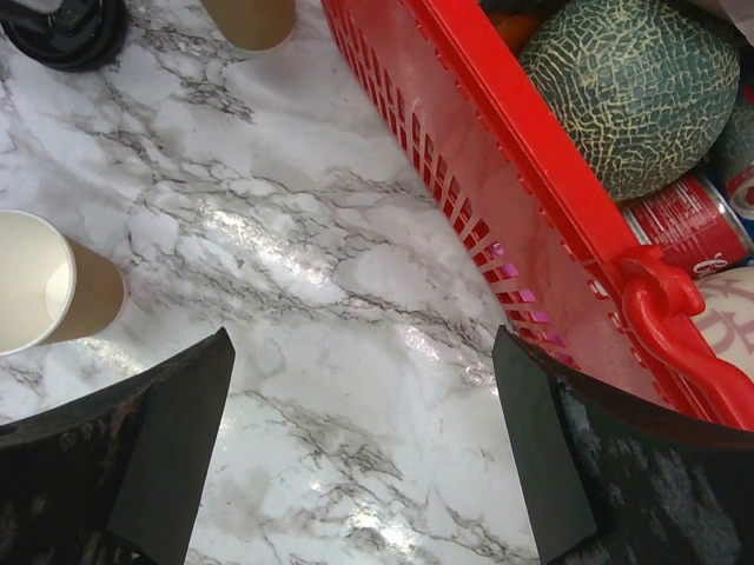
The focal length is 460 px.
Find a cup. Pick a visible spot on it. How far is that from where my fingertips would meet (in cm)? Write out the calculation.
Where the fingertips would meet: at (361, 346), depth: about 14.9 cm
Cup: at (255, 24), depth: about 34.5 cm
Forward = object depth - fingertip depth = 34.5 - 14.9 = 19.6 cm
Right of the fingertips: about -8.8 cm
Down from the fingertips: about -21.6 cm
Distance = sqrt(forward^2 + right^2 + down^2) = sqrt(19.6^2 + (-8.8)^2 + (-21.6)^2) = 30.5 cm
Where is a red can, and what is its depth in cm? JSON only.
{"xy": [687, 218], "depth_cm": 27.4}
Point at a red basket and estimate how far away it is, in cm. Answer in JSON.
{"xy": [590, 294], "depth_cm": 18.2}
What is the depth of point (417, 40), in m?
0.20
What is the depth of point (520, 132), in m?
0.14
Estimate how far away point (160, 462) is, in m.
0.10
